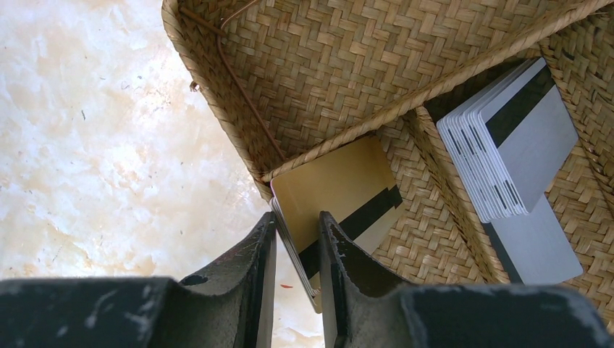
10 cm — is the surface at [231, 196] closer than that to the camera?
No
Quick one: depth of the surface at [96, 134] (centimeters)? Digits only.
23.2
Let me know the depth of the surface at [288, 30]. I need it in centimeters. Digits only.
19.5
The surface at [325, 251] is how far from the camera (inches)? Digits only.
4.2
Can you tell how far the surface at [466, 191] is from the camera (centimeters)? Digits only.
14.8
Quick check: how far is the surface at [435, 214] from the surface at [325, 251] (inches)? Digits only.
5.0
